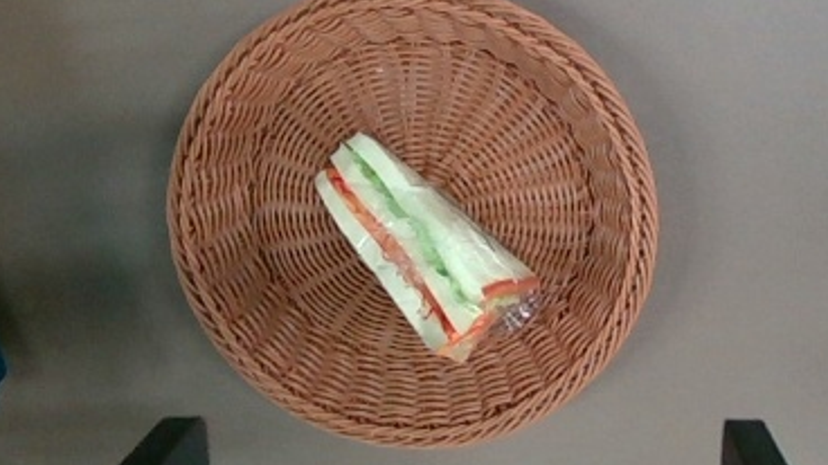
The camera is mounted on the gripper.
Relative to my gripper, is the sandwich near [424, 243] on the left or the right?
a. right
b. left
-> b.
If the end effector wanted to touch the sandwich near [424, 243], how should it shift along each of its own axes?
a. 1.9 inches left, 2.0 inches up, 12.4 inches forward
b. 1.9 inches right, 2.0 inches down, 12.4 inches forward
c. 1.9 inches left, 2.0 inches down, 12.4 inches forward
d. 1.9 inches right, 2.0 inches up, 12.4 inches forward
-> c.
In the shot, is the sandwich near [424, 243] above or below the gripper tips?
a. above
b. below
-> a.
